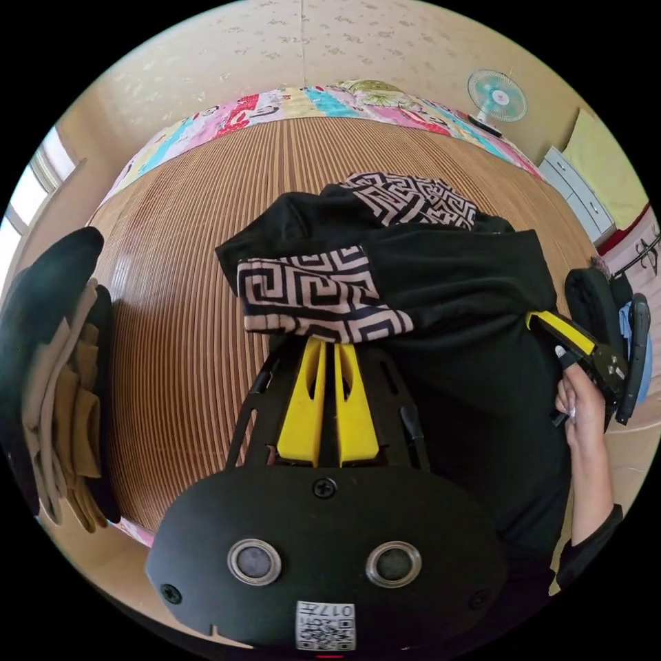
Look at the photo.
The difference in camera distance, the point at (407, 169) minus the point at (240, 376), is 10.1 cm.
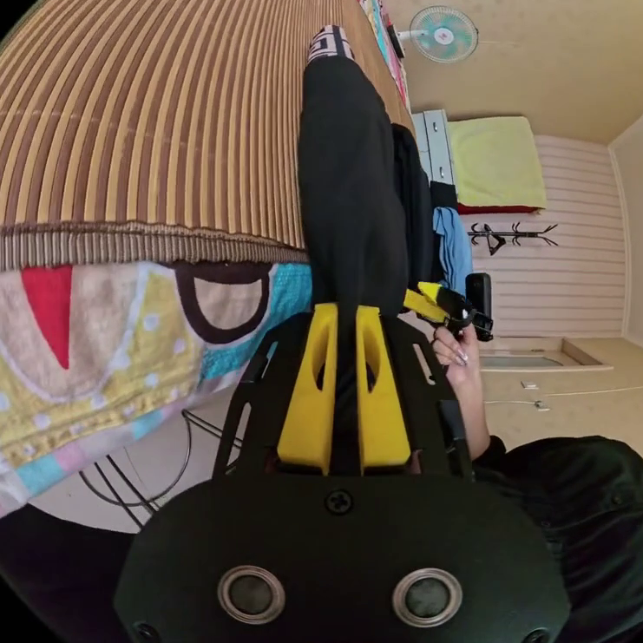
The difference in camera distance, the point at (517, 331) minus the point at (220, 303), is 190.8 cm.
